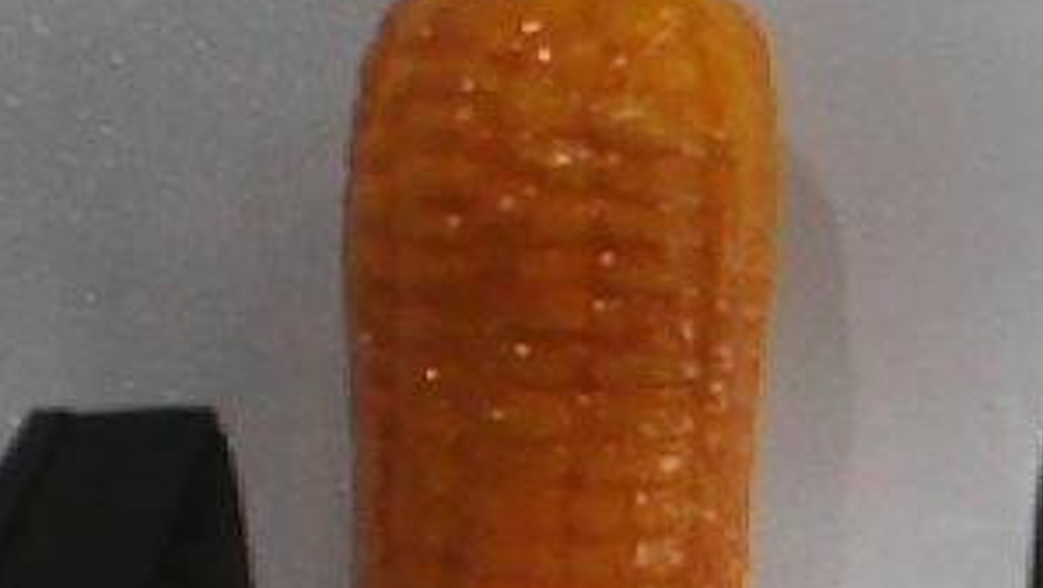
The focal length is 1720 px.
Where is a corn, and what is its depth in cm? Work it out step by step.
Pixel: (558, 201)
Edges: (355, 428), (754, 428)
Span in pixels = 754 - 355 = 399 px
True span ≈ 3.9 cm
Depth = focal length * true span / span in pixels = 1720 * 3.9 / 399 = 16.8 cm
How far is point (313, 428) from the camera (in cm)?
20.4
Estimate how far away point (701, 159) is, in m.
0.164
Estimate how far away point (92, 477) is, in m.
0.103
